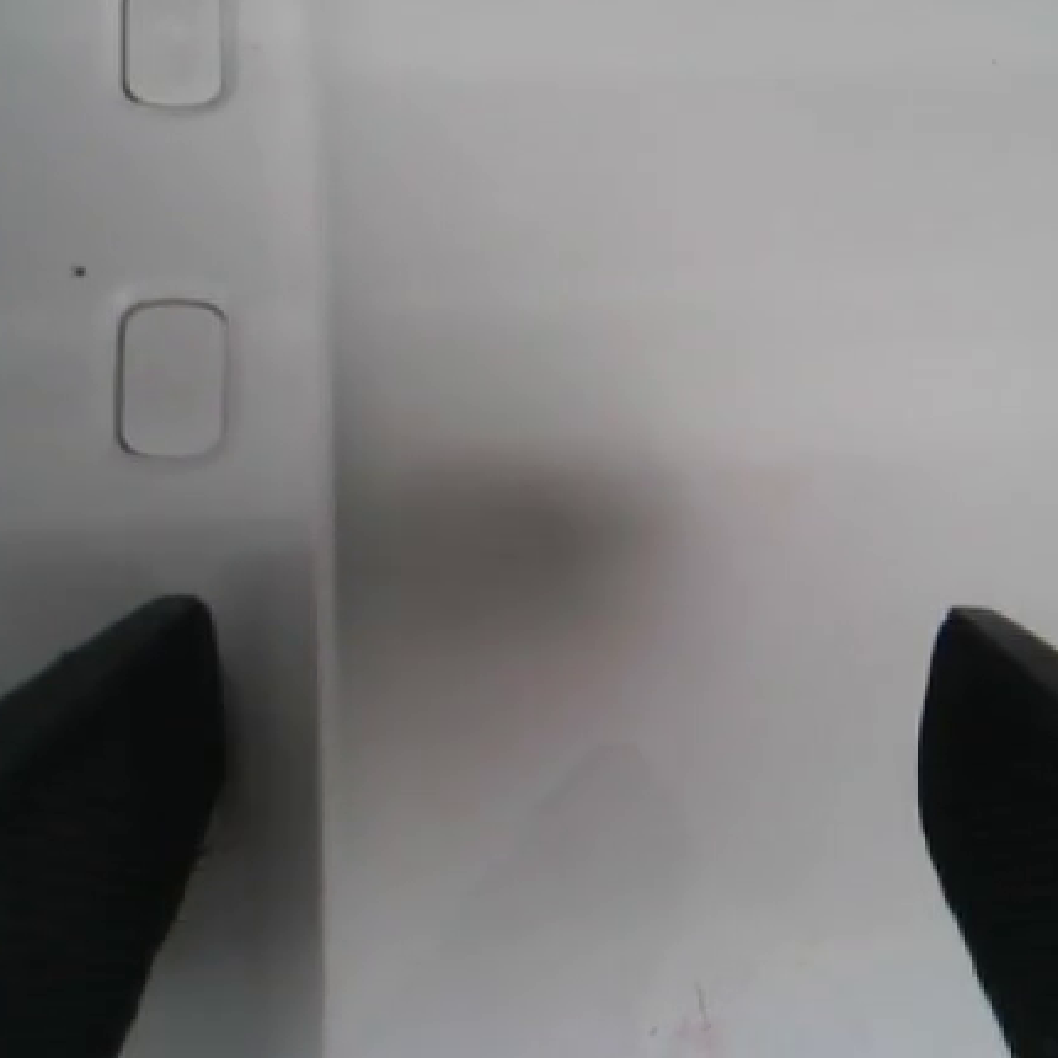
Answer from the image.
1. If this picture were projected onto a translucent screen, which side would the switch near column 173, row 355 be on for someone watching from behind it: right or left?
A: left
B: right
B
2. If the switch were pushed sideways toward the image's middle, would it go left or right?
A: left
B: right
B
